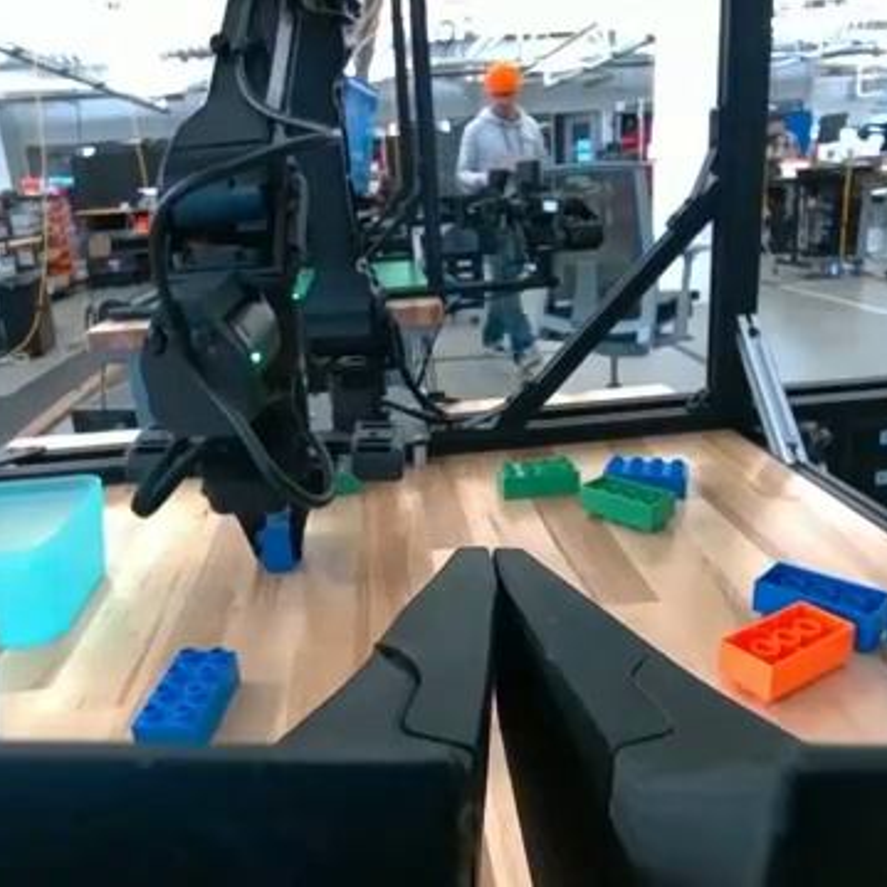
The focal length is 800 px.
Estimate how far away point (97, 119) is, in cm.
451.1
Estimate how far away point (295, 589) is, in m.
0.52
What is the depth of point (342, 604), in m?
0.50
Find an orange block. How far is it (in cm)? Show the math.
Pixel: (789, 648)
Opposite edges: (771, 617), (804, 683)
Apparent size = √((804 − 771)² + (683 − 617)²) = 74 px
Real size ≈ 3.5 cm
Distance from the camera = focal length × real size ÷ apparent size = 800 × 3.5 ÷ 74 = 37.8 cm
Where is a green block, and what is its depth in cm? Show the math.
Pixel: (626, 502)
Opposite edges: (582, 490), (670, 515)
Apparent size = √((670 − 582)² + (515 − 490)²) = 91 px
Real size ≈ 6.7 cm
Distance from the camera = focal length × real size ÷ apparent size = 800 × 6.7 ÷ 91 = 58.9 cm
